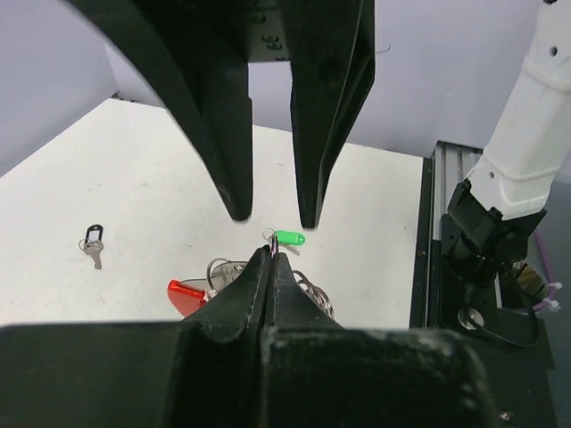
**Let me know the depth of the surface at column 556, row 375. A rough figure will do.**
Roughly 388 millimetres.

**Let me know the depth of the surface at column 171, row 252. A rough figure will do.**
Roughly 499 millimetres.

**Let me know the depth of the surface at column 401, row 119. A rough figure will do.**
Roughly 678 millimetres.

